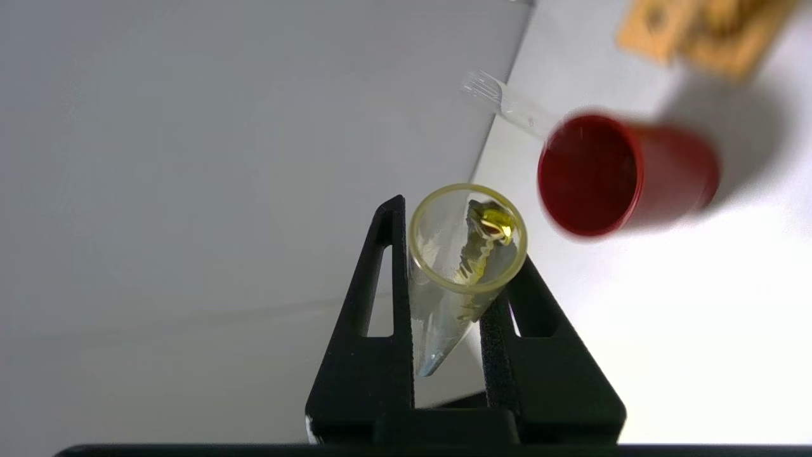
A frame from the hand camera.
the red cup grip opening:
6 centimetres
